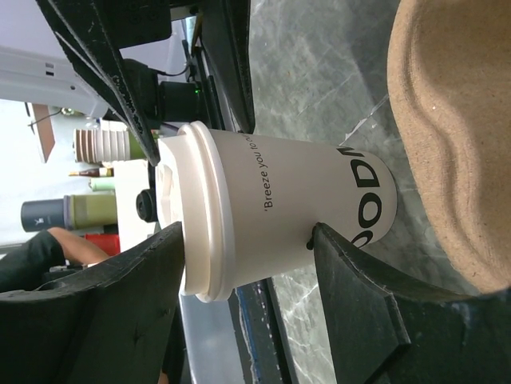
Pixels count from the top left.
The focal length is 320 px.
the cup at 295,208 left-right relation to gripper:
right
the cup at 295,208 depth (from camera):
5.6 in
